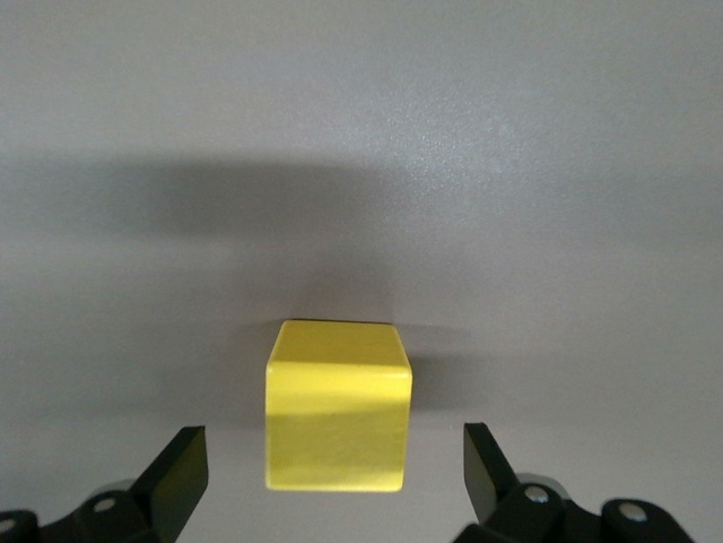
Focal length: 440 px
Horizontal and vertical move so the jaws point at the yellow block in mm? Right 2 mm and up 27 mm
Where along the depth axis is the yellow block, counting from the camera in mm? 146 mm
